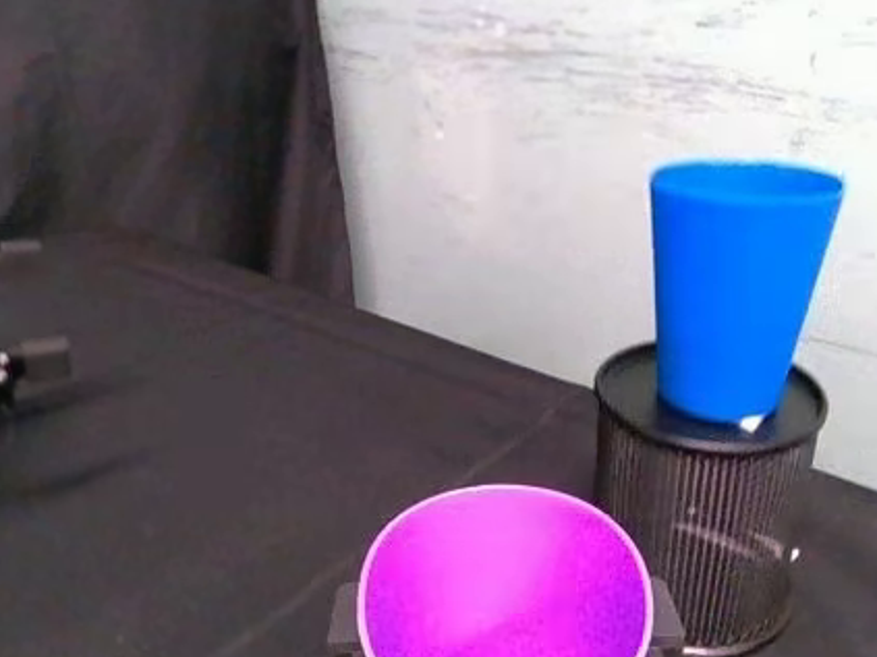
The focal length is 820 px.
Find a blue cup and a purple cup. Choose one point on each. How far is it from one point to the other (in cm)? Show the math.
Blue cup: at (741, 229), depth ≈ 25.2 cm
Purple cup: at (506, 595), depth ≈ 17.0 cm
Gap in the image plane ≈ 11.9 cm
Depth gap = 25.2 − 17.0 = 8.2 cm
Total distance = √(gap in the image plane² + depth gap²) = √(11.9² + 8.2²) = 14.5 cm
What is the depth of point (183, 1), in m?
0.831
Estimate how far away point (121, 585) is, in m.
0.359
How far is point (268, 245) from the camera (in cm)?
100.4
